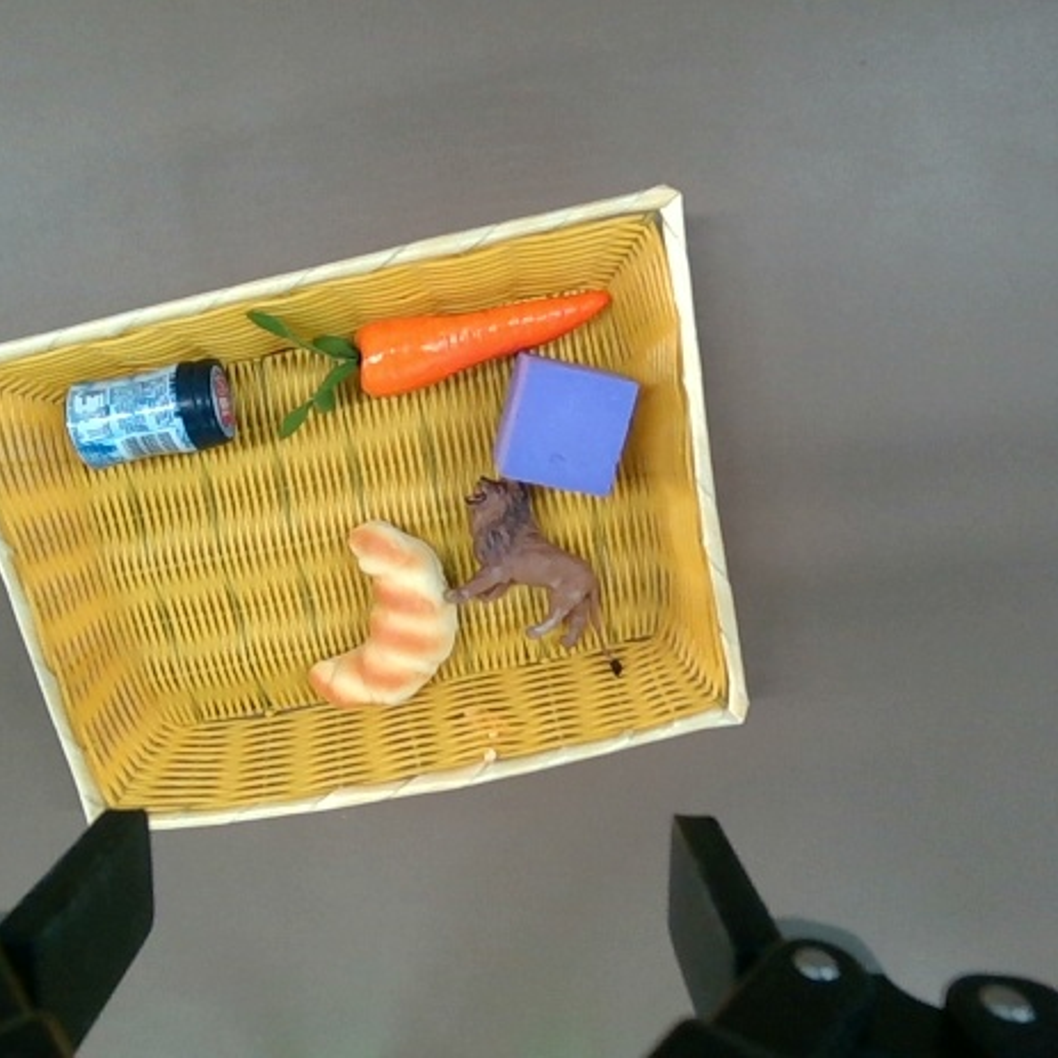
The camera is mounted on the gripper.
**A case fits the yellow basket at (181,588) snugly. Would there be room to spare if the purple block at (567,412) were put in it instead?**
Yes.

**Measuring x from the photo's centre, increasing to the right, is the yellow basket at (181,588)'s horizontal error positive or negative?**
Negative.

**Which side of the image centre has room free of the yellow basket at (181,588), right or left?**
Right.

